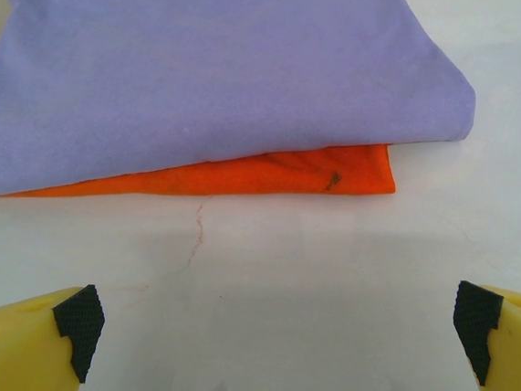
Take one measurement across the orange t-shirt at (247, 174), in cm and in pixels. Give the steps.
Real span ≈ 17.2 cm
Edge pixels: (74, 183), (391, 168)
Apparent span = √((391 − 74)² + (183 − 168)²) = 317 px
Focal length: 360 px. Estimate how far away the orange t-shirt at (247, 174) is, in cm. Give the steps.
Distance = focal length × real span ÷ apparent span = 360 × 17.2 ÷ 317 = 19.5 cm
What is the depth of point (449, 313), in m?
0.145
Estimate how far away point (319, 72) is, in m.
0.206
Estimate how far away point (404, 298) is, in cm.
15.1
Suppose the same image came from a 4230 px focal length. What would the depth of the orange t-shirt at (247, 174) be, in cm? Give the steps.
Distance = focal length × real span ÷ apparent span = 4230 × 17.2 ÷ 317 = 229.5 cm
